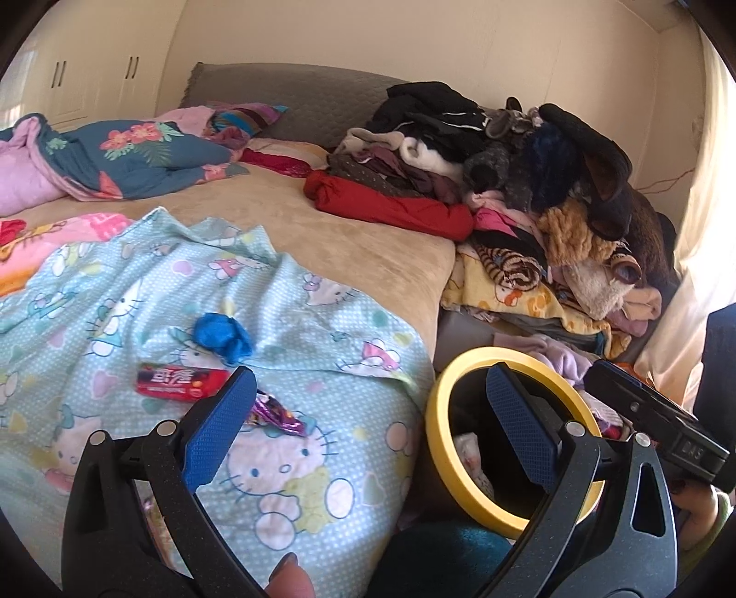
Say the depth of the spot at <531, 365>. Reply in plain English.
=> Roughly 36.0 centimetres from the viewpoint.
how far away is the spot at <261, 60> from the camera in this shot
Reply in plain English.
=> The spot at <261, 60> sits about 138.9 centimetres away.
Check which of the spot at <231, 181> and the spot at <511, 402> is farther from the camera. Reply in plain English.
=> That's the spot at <231, 181>.
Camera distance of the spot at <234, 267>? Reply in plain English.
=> Looks like 39.3 centimetres.
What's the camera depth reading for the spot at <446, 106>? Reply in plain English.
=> Estimated at 91.4 centimetres.
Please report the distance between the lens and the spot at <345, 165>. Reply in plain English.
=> Approximately 80.4 centimetres.
